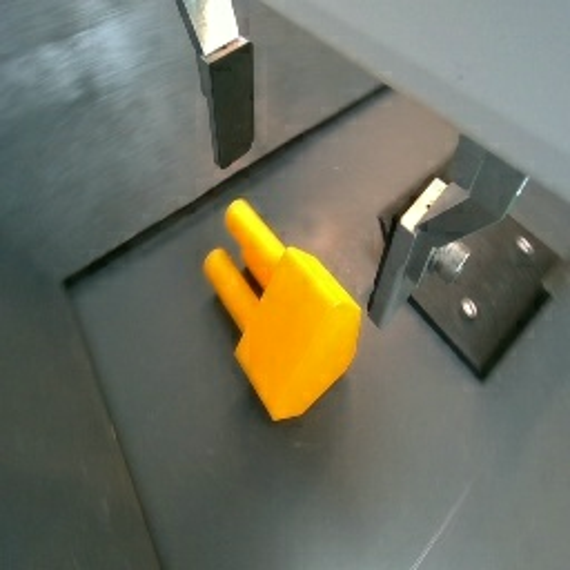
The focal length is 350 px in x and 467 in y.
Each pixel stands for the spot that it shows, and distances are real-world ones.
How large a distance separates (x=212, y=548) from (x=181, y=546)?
0.055ft

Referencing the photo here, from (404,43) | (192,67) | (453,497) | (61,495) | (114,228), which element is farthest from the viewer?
(192,67)

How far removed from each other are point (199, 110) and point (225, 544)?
247mm

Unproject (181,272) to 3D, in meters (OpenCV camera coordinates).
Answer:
(-0.076, -0.008, 0.273)

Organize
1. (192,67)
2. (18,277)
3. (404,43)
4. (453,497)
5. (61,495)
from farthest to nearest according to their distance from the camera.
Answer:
(192,67) → (18,277) → (453,497) → (61,495) → (404,43)

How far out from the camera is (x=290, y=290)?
192 mm

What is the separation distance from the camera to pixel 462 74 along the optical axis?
57 mm

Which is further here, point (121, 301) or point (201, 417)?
point (121, 301)

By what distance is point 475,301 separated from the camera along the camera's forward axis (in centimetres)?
25.4

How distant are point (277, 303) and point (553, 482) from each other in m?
0.181

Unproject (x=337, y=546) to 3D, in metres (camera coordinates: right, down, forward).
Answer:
(0.032, 0.105, 0.187)

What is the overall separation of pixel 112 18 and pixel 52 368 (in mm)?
202

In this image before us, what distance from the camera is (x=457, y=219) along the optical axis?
0.092 m

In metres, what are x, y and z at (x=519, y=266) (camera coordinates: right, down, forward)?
(0.189, -0.012, 0.269)

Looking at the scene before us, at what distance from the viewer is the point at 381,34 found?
0.064 metres

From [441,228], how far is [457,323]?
0.173 m

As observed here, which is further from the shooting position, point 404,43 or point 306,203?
point 306,203

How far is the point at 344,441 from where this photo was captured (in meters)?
0.213

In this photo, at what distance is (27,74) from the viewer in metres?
0.244

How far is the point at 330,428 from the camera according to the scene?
21.7cm

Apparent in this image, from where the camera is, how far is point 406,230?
0.100m

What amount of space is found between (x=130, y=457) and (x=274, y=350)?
0.101 m

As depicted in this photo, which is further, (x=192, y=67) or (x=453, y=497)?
(x=192, y=67)
